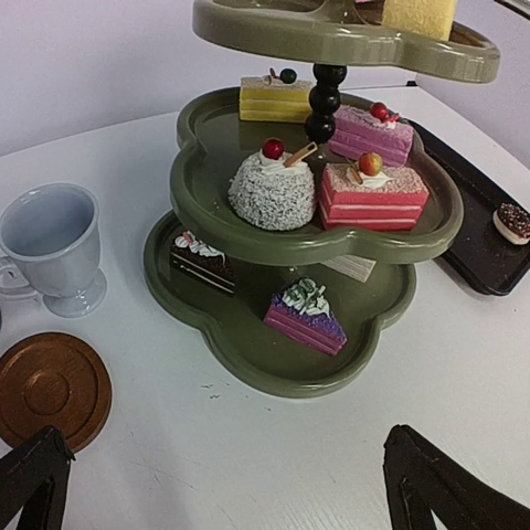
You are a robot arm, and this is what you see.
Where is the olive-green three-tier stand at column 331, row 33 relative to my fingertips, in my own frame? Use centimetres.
right 4.4, up 11.6 and forward 10.2
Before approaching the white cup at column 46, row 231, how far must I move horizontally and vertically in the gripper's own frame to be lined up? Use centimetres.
left 16.4 and down 2.3
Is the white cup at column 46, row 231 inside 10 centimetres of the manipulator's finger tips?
nope
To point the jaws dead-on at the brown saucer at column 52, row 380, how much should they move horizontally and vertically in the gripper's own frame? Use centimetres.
left 14.5 and down 12.0
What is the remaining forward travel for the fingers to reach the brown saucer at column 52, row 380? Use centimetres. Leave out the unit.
14.3
